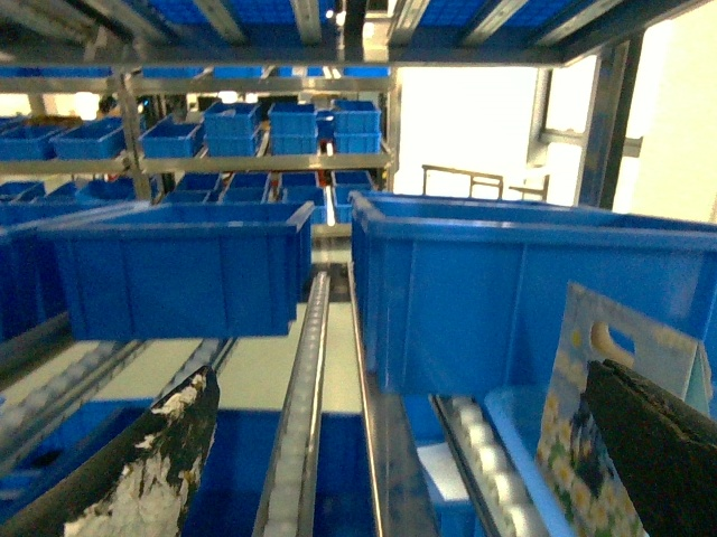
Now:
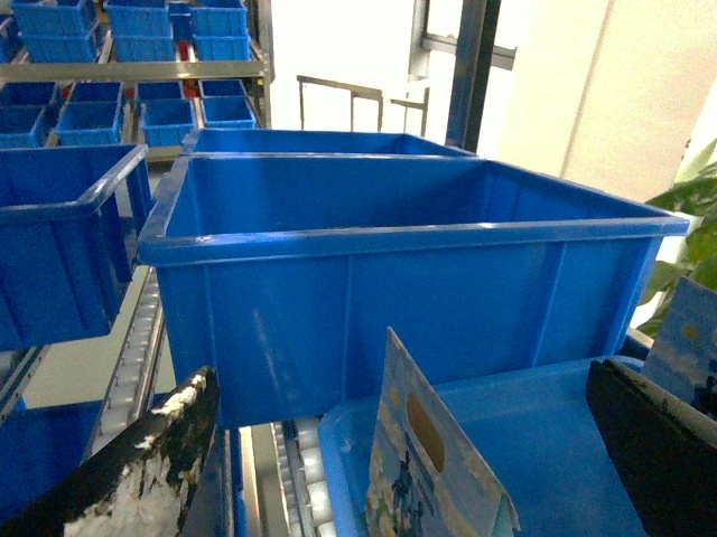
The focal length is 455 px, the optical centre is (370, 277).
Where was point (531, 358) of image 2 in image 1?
hidden
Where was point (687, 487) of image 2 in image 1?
on the gripper
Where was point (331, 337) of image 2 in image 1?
[503, 319]
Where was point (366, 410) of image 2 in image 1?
[525, 392]
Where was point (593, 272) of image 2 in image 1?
out of view
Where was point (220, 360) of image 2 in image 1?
[412, 326]
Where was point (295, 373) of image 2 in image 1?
[469, 349]
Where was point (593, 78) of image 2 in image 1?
out of view
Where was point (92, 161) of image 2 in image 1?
[270, 213]
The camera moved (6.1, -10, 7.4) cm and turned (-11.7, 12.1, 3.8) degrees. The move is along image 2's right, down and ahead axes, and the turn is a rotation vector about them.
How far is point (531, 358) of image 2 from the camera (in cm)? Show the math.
Match in image 1: hidden, so can't triangulate
Depth ≈ 43.3 cm
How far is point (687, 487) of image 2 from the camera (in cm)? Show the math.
Match in image 1: it moves with the camera, so can't triangulate
Depth ≈ 7.5 cm
